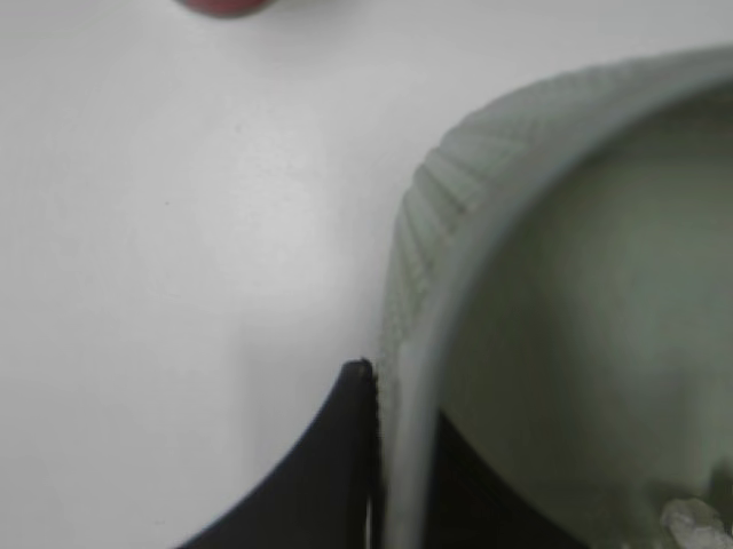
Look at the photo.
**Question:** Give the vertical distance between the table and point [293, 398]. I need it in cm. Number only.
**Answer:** 0.0

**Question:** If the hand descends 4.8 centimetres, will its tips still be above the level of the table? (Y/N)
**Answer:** Y

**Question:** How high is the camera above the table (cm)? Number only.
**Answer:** 20.7

